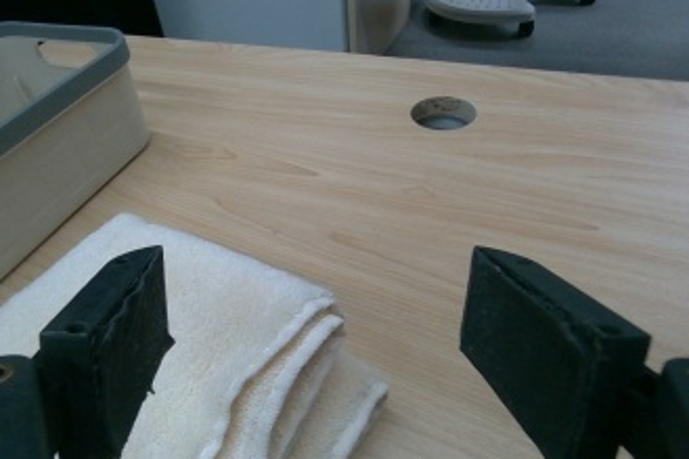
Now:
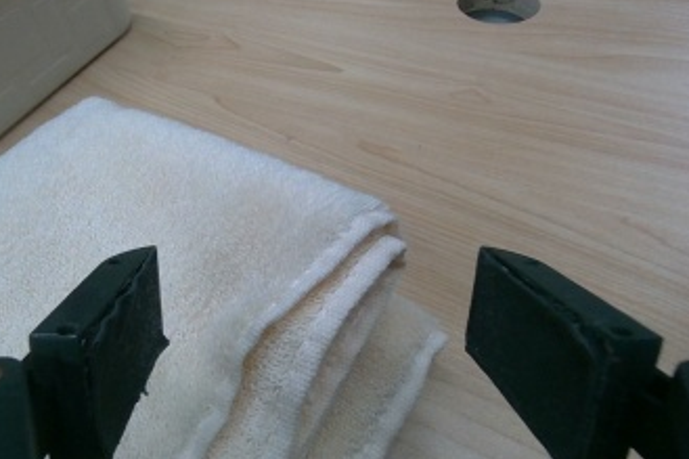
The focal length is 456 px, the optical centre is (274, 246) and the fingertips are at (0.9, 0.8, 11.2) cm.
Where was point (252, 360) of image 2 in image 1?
[238, 405]
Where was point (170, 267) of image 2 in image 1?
[181, 342]
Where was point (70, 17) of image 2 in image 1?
[102, 143]
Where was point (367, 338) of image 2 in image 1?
[320, 388]
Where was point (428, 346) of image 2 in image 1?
[372, 394]
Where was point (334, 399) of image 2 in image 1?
[297, 432]
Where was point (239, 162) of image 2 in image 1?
[229, 264]
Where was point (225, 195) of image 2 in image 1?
[219, 290]
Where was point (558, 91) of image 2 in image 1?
[487, 185]
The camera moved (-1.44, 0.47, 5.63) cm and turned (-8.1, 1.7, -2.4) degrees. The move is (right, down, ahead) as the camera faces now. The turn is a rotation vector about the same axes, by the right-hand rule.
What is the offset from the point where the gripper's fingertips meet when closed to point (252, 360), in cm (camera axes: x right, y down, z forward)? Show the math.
Match in image 1: (238, 405)
Lens distortion: small
Without the rotation = (238, 405) rotated by (8.1, -1.7, 2.4) degrees = (221, 334)
Parallax in x = 221 − 252 = -31 px
Pixels from centre = 221 − 274 = -53 px
Depth = (focal length × move right − pixels from centre × move ahead) / parallax = (456 × (-1.44) − (-53) × 5.63) / (-31) = (-656.64 − (-298.39)) / (-31) = -358.25 / (-31) = 11.6 cm
Right of the camera = (x − centre x) × depth / focal length = (252 − 274) × 11.6 / 456 = -0.6 cm
Down from the camera = (y − centre y) × depth / focal length = (360 − 246) × 11.6 / 456 = 2.9 cm
Offset = (right, down, depth) − fingertips = (-0.6, 2.9, 11.6) − (0.9, 0.8, 11.2) = (-1.5, 2.1, 0.4) cm
Would the fingertips close on that exact spot? no
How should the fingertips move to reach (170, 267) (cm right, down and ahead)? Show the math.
Match in image 1: (181, 342)
Lens distortion: small
Without the rotation = (181, 342) rotated by (8.1, -1.7, 2.4) degrees = (166, 272)
Parallax in y = 272 − 267 = 5 px, too small to triangulate
Depth ≈ 13.1 cm
Right of the camera = (x − centre x) × depth / focal length = (170 − 274) × 13.1 / 456 = -3.0 cm
Down from the camera = (y − centre y) × depth / focal length = (267 − 246) × 13.1 / 456 = 0.6 cm
Offset = (right, down, depth) − fingertips = (-3.0, 0.6, 13.1) − (0.9, 0.8, 11.2) = (-3.9, -0.2, 1.9) cm
Would the fingertips close on that exact spot? no
